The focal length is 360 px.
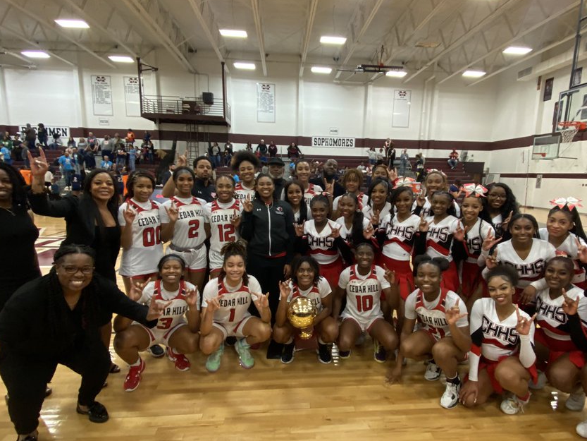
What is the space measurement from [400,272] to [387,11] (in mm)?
13443

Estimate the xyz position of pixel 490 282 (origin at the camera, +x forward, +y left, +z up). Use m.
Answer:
(2.53, -1.43, -0.45)

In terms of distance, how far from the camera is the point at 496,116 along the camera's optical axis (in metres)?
22.1

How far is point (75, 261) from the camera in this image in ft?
7.16

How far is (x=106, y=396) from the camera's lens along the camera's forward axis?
9.42 feet

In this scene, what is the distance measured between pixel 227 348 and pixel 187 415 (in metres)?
1.05

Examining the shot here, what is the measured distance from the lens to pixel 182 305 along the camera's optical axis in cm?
319

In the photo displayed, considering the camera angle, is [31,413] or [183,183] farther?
[183,183]

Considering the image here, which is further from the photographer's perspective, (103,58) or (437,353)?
(103,58)

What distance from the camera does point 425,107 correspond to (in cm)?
2182

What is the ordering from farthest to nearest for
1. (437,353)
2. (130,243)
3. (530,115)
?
(530,115) > (130,243) > (437,353)

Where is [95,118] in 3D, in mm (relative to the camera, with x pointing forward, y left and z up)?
(21158, 10821, 5534)

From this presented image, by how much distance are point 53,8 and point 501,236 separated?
1814 centimetres

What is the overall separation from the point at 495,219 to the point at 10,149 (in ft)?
71.8

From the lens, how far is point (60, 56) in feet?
64.5

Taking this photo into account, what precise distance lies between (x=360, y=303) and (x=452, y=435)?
131cm

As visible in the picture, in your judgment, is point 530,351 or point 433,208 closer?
point 530,351

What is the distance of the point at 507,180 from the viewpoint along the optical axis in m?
21.0

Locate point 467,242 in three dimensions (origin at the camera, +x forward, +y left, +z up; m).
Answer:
(3.53, -1.75, -0.23)

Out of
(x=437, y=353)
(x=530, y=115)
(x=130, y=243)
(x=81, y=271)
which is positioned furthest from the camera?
(x=530, y=115)

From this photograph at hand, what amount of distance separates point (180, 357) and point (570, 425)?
312cm

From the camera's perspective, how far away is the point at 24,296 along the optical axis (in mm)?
2177

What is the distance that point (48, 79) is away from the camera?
21036 mm
